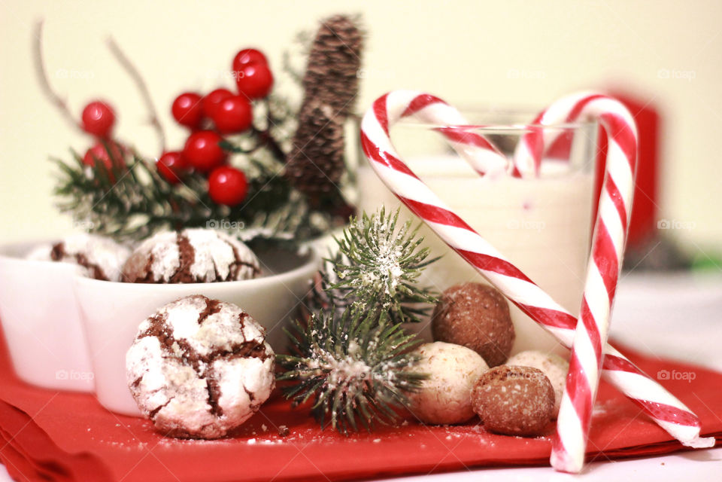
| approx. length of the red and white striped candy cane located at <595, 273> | 0.130 meters. |
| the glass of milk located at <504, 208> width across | 0.091 meters. |
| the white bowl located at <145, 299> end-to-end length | 0.085 meters. |
